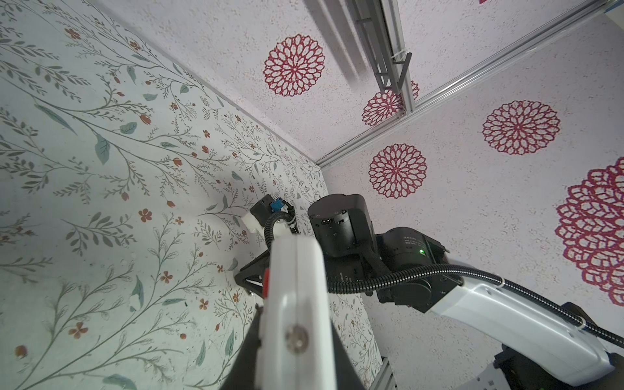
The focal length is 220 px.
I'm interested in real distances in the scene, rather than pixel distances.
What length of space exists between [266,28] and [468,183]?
29.53 inches

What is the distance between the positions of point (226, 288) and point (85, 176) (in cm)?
22.4

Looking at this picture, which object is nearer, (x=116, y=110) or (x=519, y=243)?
(x=116, y=110)

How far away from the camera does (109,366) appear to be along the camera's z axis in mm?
204

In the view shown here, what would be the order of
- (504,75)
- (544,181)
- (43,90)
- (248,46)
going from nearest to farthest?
(43,90)
(248,46)
(544,181)
(504,75)

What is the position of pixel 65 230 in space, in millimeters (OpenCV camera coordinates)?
(-226, 35, 216)

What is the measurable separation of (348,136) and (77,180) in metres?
0.85

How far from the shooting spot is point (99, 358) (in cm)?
20.1

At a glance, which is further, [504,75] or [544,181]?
[504,75]

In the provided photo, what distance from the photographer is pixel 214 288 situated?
1.059 feet

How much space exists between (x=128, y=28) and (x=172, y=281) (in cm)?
42.1

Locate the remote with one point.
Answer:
(294, 287)

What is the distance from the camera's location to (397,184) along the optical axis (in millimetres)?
842

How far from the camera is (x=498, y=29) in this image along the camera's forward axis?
63.8 centimetres

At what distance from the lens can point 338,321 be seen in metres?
0.58

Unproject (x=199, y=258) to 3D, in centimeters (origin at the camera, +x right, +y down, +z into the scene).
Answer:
(-13.9, 9.1, 32.3)

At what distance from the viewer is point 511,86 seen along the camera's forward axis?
0.70m

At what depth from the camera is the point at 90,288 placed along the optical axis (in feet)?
0.70
